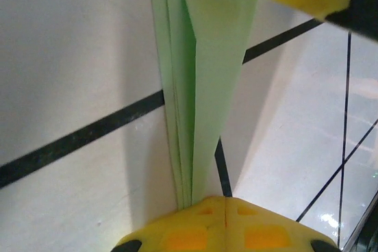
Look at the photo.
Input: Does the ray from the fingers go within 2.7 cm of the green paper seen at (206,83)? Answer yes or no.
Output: no
